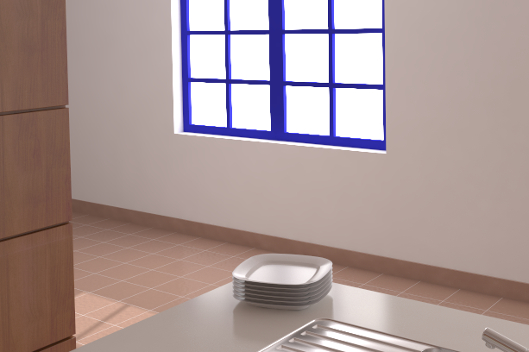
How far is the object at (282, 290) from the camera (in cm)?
187.3
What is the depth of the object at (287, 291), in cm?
187.2
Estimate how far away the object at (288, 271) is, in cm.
187.1
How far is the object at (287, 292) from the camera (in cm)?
187.3
